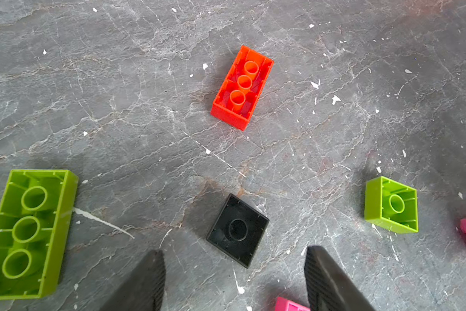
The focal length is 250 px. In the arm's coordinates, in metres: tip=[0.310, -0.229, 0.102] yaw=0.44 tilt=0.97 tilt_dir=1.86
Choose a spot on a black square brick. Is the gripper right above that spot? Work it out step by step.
Black square brick: pixel (237, 230)
Spot straight below the gripper: (208, 265)
Offset right in the picture ≈ 0.016 m
Offset up in the picture ≈ 0.019 m
Picture right, in the arm's axes = (cos(yaw), sin(yaw)) = (cos(0.44), sin(0.44)) = (0.905, 0.426)
Picture up, in the arm's axes = (-sin(yaw), cos(yaw)) = (-0.426, 0.905)
Move = offset right × picture right + offset up × picture up = 0.016 × (0.905, 0.426) + 0.019 × (-0.426, 0.905) = (0.006, 0.024) m
Goal = tip + move = (0.310, -0.229) + (0.006, 0.024) = (0.316, -0.205) m
Length of the move = √(0.006² + 0.024²) = 0.025 m
Lined up (within 0.02 m)? 0.025 ≥ 0.02, so no
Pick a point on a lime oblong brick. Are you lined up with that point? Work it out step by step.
Lime oblong brick: pixel (25, 234)
Spot straight below the gripper: (208, 265)
Offset right in the picture ≈ -0.111 m
Offset up in the picture ≈ 0.016 m
Picture right, in the arm's axes = (cos(yaw), sin(yaw)) = (cos(0.44), sin(0.44)) = (0.905, 0.426)
Picture up, in the arm's axes = (-sin(yaw), cos(yaw)) = (-0.426, 0.905)
Move = offset right × picture right + offset up × picture up = -0.111 × (0.905, 0.426) + 0.016 × (-0.426, 0.905) = (-0.107, -0.033) m
Goal = tip + move = (0.310, -0.229) + (-0.107, -0.033) = (0.203, -0.262) m
Length of the move = √((-0.107)² + (-0.033)²) = 0.112 m
Lined up (within 0.02 m)? 0.112 ≥ 0.02, so no
